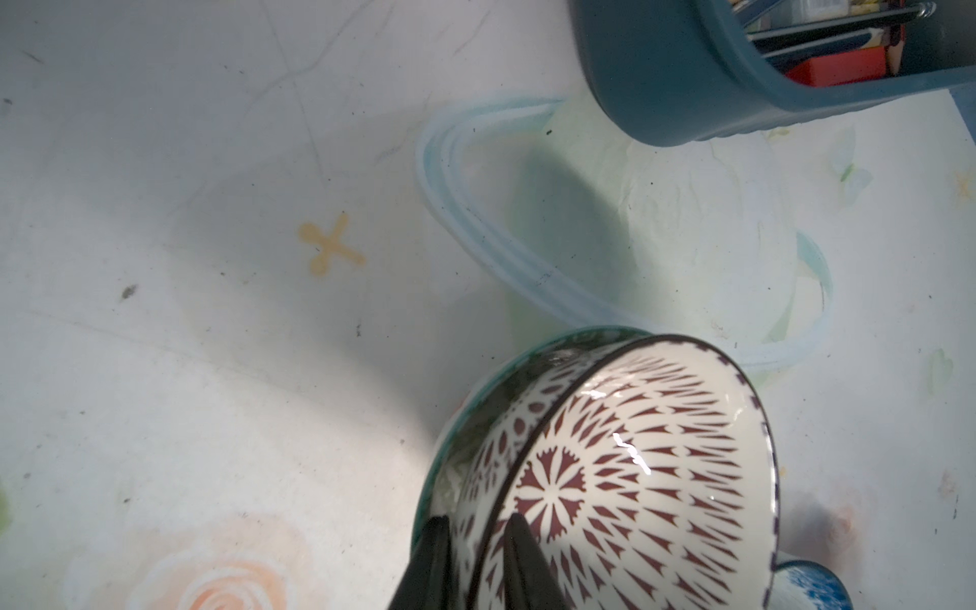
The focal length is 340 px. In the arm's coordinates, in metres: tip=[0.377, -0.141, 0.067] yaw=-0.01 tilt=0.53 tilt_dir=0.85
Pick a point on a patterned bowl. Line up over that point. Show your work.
Patterned bowl: pixel (628, 452)
Going straight down, the gripper lands at: (431, 439)
Offset right in the picture ~ 0.071 m
Offset up in the picture ~ -0.001 m
Picture right, in the arm's axes = (cos(yaw), sin(yaw)) = (cos(-0.01), sin(-0.01)) = (1.000, -0.010)
Picture up, in the arm's axes = (-sin(yaw), cos(yaw)) = (0.010, 1.000)
Move = offset right * picture right + offset up * picture up = 0.071 * (1.000, -0.010) + (-0.001) * (0.010, 1.000) = (0.071, -0.002) m
Goal = tip + move = (0.377, -0.141) + (0.071, -0.002) = (0.448, -0.143) m
Length of the move = sqrt(0.071**2 + (-0.002)**2) = 0.071 m
Lined up before the move (within 0.02 m)? 0.071 >= 0.02, so no
